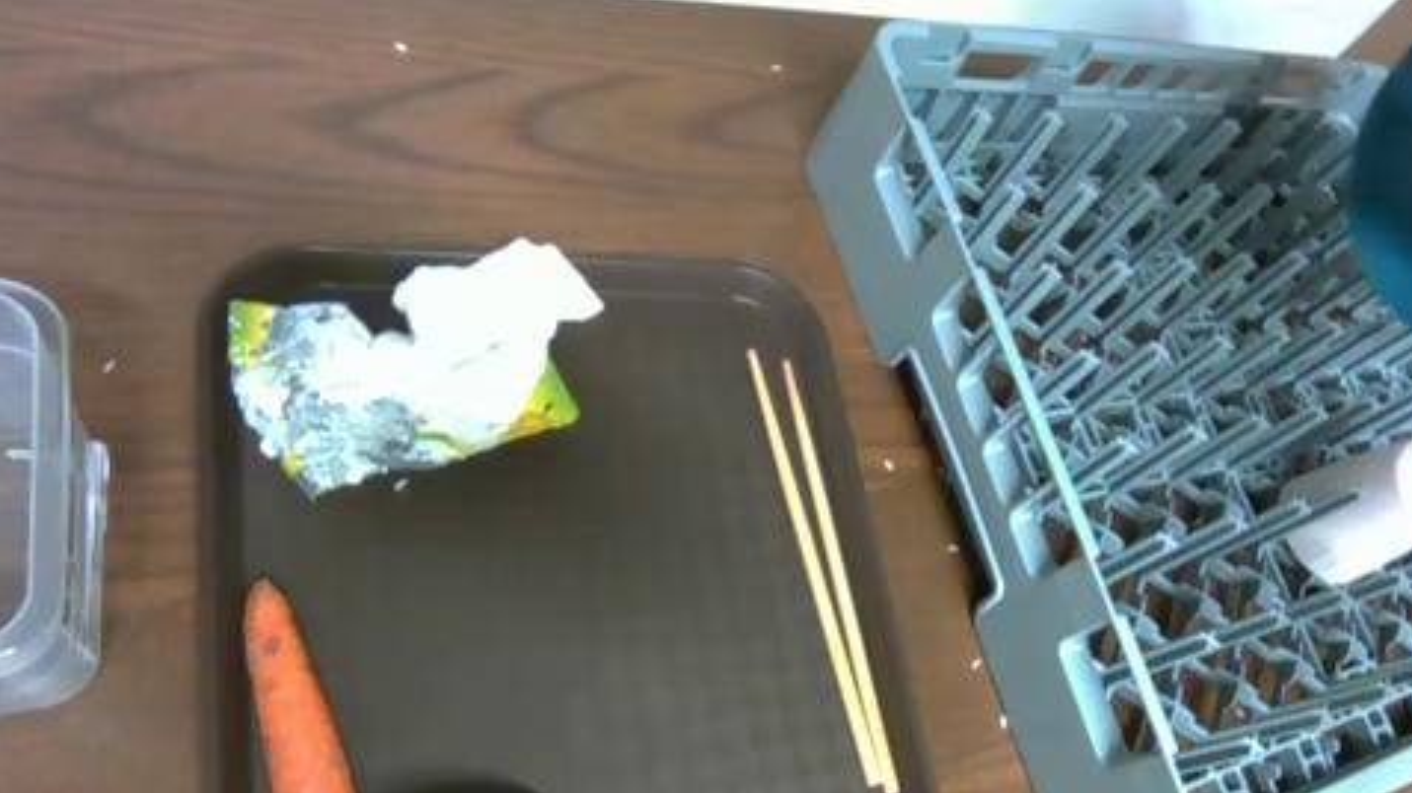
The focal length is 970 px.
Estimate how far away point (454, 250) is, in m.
0.489
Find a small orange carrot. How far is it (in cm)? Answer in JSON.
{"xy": [312, 782], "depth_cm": 35.7}
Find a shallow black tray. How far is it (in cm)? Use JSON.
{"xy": [555, 605], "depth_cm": 44.2}
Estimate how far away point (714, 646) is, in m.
0.465
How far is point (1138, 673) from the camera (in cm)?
43.6
